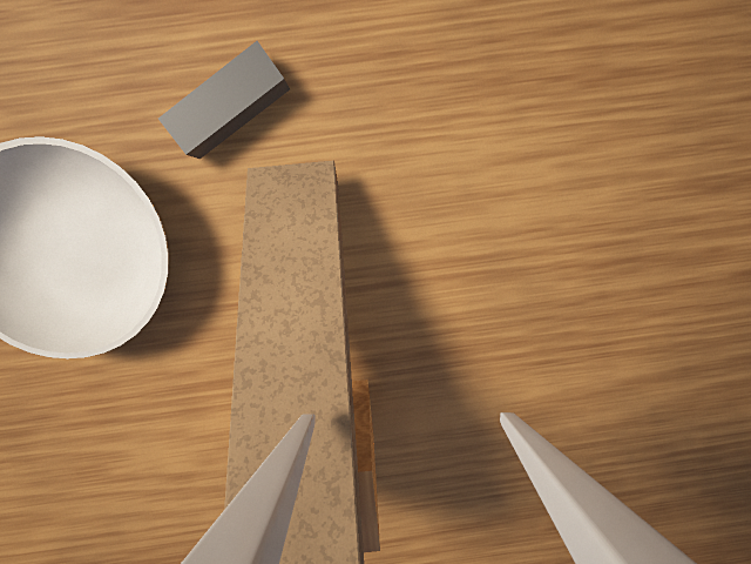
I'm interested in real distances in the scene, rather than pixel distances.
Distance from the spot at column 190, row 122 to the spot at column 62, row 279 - 11.2 cm
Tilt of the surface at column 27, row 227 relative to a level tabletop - 21 degrees
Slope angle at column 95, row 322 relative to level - 41 degrees
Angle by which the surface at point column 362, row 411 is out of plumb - 0 degrees
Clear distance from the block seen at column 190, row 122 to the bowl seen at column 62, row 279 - 2.6 cm
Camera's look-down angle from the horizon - 80 degrees
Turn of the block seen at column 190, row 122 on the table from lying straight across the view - 36 degrees
